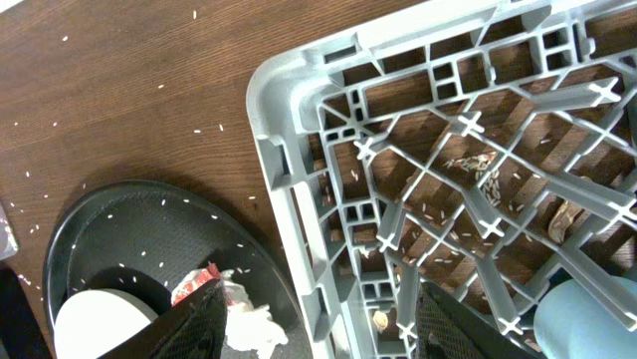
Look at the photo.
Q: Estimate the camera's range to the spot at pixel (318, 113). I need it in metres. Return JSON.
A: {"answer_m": 0.253}
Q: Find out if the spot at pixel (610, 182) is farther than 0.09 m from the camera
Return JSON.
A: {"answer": true}
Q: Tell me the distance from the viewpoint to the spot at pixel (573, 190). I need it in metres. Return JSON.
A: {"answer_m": 0.178}
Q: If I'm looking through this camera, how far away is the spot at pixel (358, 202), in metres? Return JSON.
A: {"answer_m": 0.256}
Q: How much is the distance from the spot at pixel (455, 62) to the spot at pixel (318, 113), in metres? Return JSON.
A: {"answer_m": 0.104}
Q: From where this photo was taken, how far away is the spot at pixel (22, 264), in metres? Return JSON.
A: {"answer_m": 0.438}
